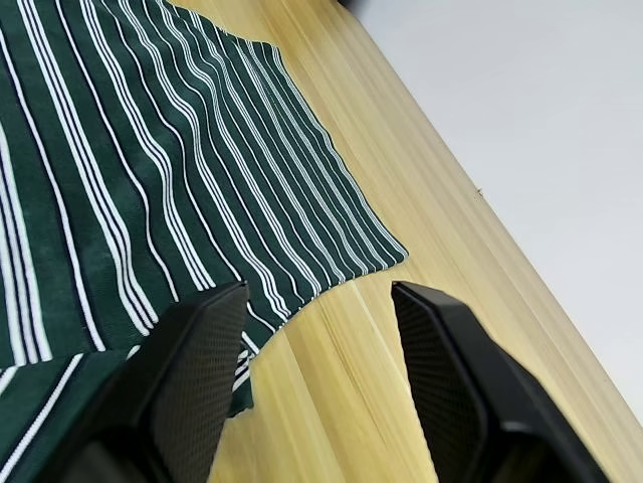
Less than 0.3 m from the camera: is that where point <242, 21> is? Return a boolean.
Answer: false
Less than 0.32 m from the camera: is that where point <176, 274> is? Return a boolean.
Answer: true
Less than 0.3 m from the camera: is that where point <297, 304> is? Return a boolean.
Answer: true
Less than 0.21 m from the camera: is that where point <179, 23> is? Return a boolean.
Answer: false
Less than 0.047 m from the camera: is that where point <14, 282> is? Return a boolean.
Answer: false
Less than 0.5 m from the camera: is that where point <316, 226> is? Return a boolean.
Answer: true
